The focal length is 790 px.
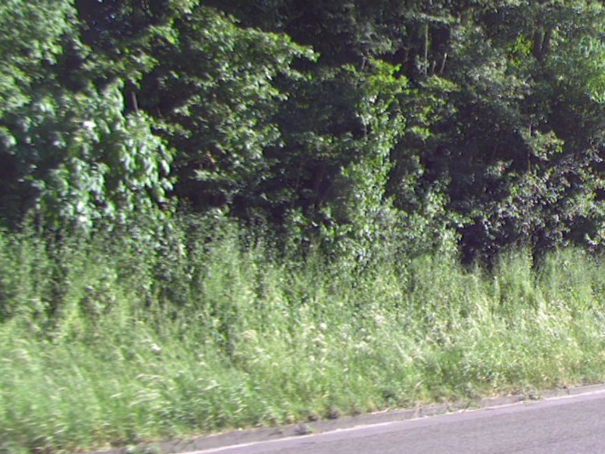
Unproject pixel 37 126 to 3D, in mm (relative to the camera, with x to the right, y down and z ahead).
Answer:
(-3474, -1270, 11245)

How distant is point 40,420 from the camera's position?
7306 mm

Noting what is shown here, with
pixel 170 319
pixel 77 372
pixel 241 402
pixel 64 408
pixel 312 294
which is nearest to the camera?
pixel 64 408

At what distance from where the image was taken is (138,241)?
11527 mm

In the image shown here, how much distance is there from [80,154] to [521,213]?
375 inches

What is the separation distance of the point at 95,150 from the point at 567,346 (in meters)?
7.52

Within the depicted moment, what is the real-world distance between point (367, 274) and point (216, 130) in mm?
3397

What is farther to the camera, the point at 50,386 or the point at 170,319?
the point at 170,319

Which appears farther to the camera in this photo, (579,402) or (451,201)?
(451,201)

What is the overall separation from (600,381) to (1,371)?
8331 millimetres

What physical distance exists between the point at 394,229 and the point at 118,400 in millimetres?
7911

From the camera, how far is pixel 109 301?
1116 centimetres

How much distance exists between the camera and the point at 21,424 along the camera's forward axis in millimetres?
7369

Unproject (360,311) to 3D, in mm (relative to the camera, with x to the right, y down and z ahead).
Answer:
(972, 1363, 13146)

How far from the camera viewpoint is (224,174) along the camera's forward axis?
13.3m

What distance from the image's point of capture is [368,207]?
1467 centimetres

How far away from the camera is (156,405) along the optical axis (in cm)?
793

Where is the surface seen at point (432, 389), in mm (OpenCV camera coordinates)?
(1679, 2012, 9962)

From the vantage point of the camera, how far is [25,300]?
1035 cm

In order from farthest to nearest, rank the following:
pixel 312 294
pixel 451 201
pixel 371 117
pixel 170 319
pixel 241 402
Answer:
pixel 451 201, pixel 371 117, pixel 312 294, pixel 170 319, pixel 241 402

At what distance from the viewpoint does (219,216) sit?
43.4ft

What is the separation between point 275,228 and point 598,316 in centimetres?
605

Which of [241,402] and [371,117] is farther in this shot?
[371,117]
